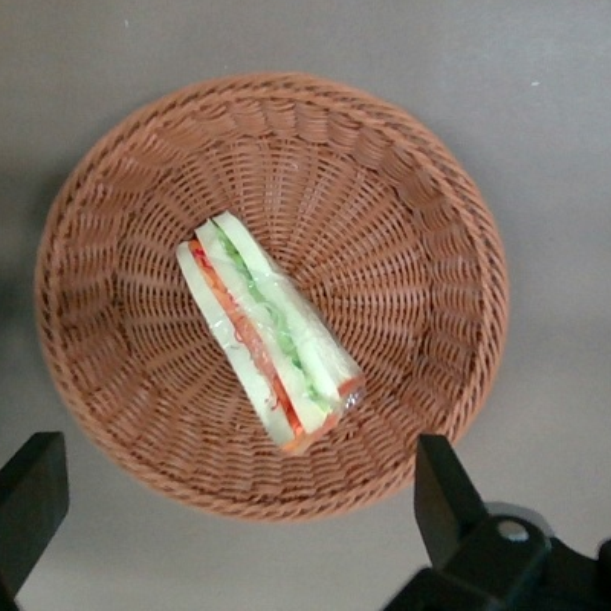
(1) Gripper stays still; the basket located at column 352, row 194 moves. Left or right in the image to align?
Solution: left
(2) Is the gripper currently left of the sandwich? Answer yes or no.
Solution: Yes
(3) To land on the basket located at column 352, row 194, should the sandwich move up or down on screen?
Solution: up
